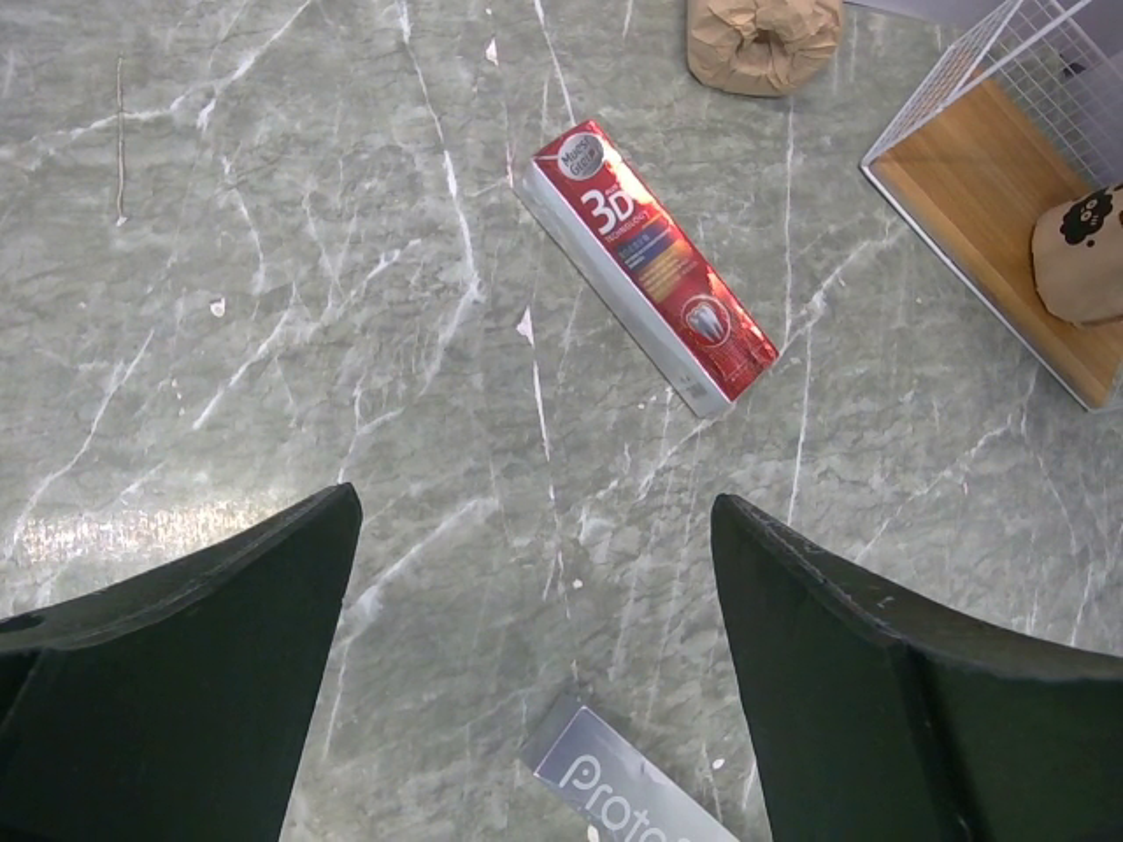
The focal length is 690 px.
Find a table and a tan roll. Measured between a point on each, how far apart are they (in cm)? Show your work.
Table: pixel (536, 506), depth: about 41.3 cm
Tan roll: pixel (1085, 255), depth: about 54.1 cm
Gap in the image plane: about 47.1 cm
Depth gap = 54.1 - 41.3 = 12.8 cm
Distance = sqrt(gap in the image plane^2 + depth gap^2) = sqrt(47.1^2 + 12.8^2) = 48.8 cm
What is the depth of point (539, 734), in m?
0.38
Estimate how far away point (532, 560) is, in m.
0.41
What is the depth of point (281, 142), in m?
0.41
